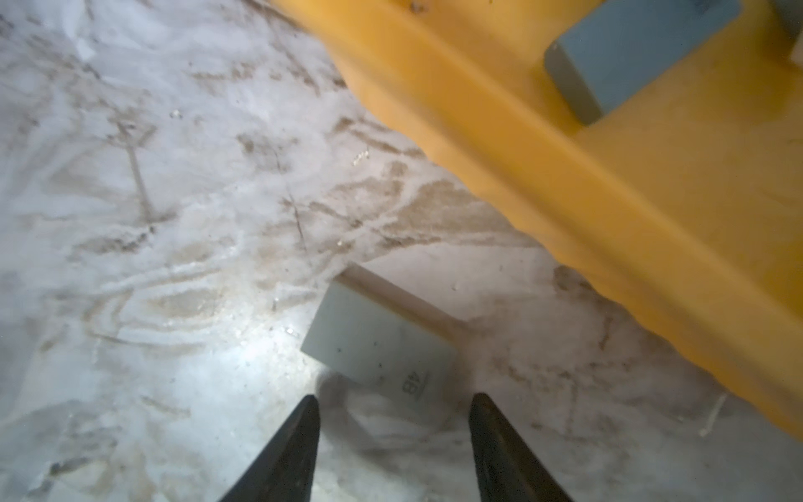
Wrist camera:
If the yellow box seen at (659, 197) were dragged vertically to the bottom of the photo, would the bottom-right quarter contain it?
yes
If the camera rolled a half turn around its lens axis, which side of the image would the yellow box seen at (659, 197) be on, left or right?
left
